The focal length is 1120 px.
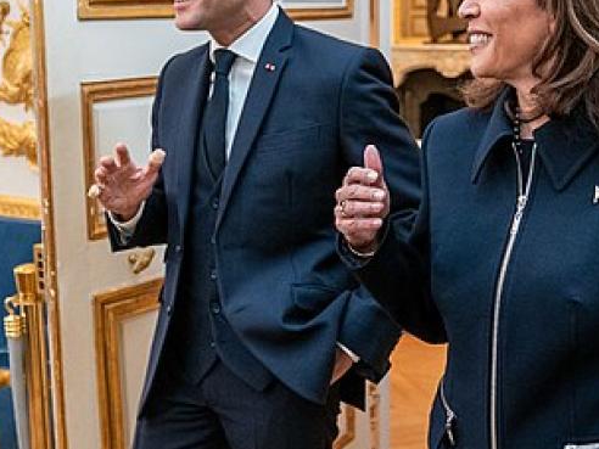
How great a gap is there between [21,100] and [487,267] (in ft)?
7.22

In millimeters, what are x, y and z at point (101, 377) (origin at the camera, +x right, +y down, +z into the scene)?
(-428, 332, 2416)

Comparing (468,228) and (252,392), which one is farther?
(252,392)

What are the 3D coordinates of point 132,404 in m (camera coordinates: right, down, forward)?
(-0.38, 0.41, 2.52)

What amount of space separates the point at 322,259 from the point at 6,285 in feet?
4.83

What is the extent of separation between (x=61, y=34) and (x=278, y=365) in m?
0.78

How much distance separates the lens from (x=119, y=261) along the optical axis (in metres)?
2.43

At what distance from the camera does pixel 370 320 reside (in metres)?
1.97

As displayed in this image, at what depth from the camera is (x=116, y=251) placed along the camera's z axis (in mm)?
2145

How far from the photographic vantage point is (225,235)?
1.98 m

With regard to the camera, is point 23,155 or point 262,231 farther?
point 23,155

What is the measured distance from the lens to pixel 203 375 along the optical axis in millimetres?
2047

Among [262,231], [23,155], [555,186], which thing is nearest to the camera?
[555,186]

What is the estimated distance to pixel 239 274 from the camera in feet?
6.49

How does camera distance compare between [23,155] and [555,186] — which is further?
[23,155]

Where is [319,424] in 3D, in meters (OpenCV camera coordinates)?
(0.04, 0.37, 2.06)

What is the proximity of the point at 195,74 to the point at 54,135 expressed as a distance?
1.05ft

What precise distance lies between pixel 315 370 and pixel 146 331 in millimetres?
719

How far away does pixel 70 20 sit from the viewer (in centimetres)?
218

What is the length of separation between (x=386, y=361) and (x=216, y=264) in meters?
0.36

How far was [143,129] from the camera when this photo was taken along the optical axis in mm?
2423

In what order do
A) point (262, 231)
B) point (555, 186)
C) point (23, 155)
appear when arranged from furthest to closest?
point (23, 155), point (262, 231), point (555, 186)

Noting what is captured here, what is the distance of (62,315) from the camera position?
89.8 inches
